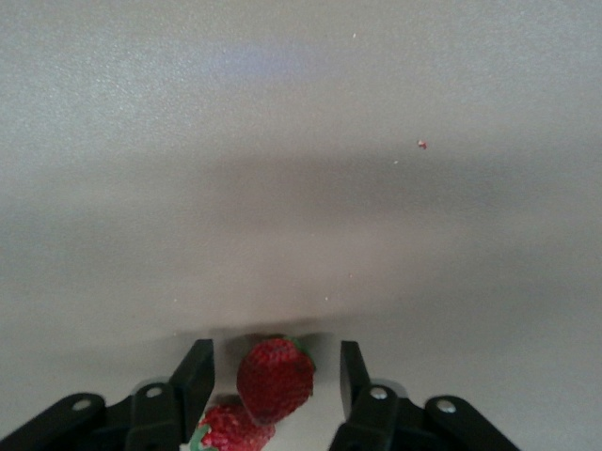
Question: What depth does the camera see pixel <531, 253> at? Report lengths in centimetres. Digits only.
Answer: 16.4

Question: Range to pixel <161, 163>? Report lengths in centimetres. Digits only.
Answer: 14.5

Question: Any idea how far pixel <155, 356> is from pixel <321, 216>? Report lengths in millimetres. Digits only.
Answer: 99

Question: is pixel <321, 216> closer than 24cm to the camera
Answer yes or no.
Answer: yes

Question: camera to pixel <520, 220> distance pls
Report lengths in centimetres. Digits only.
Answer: 16.0

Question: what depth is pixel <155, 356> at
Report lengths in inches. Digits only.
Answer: 6.5

